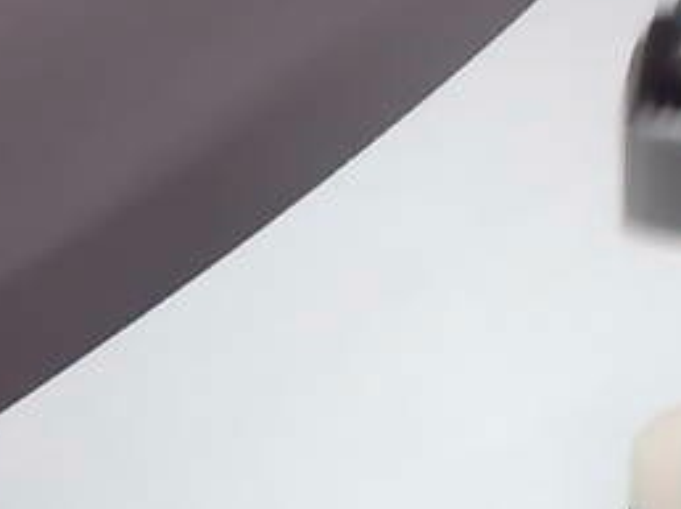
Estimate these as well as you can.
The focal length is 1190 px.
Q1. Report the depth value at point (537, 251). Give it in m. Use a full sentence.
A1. Looking through the camera, point (537, 251) is about 0.479 m away.

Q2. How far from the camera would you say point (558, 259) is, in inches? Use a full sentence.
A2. Point (558, 259) lies at roughly 18.7 in from the camera.

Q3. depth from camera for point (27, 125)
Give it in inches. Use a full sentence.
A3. In this image, the depth of point (27, 125) is roughly 32.9 in.

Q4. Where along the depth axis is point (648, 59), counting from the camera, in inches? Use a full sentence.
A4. Point (648, 59) is at a depth of 8.3 in.

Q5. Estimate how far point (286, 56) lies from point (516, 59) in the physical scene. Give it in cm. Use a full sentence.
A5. Going straight from point (516, 59) to point (286, 56) covers 40.3 cm.

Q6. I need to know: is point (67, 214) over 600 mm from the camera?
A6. Yep

